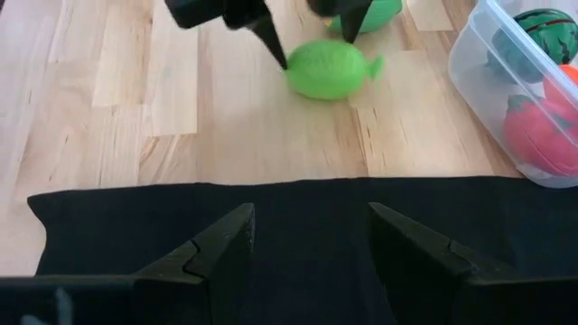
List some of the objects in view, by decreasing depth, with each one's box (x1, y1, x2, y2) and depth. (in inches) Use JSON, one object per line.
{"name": "green toy fruit", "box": [284, 40, 383, 100], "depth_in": 9.4}
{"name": "toy watermelon", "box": [488, 9, 578, 83], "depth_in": 9.3}
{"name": "clear plastic container", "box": [449, 0, 578, 188], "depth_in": 8.6}
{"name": "toy watermelon", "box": [503, 95, 578, 177], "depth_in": 8.6}
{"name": "black cloth", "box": [29, 177, 578, 325], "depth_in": 7.9}

